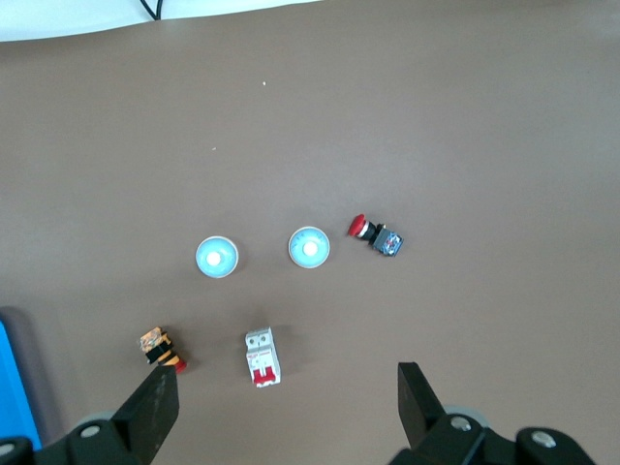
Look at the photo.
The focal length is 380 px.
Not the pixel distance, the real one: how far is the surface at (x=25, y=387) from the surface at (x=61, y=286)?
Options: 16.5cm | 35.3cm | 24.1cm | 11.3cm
16.5cm

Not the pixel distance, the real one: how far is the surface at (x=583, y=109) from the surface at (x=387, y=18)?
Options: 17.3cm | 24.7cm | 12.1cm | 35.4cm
35.4cm

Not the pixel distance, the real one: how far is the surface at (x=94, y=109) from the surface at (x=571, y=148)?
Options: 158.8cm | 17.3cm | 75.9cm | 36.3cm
75.9cm

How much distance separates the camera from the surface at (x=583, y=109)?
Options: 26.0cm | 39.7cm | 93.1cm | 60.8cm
60.8cm

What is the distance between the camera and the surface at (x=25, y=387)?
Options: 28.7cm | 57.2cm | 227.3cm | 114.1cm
57.2cm

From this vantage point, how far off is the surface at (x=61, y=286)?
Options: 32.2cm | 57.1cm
57.1cm

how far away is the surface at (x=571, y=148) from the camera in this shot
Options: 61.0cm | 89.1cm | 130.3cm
61.0cm

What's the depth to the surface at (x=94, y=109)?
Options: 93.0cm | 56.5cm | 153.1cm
56.5cm

